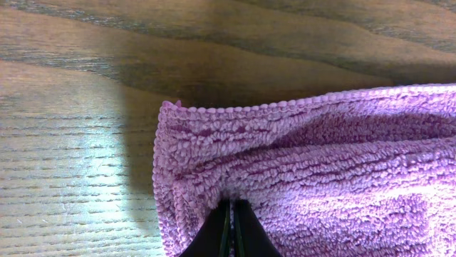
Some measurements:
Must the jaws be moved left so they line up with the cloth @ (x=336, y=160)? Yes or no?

no

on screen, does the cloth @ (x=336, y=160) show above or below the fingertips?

above

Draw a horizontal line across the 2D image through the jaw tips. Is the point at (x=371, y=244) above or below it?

below

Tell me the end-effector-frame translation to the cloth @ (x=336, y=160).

right 4.3 cm, up 2.1 cm, forward 0.5 cm

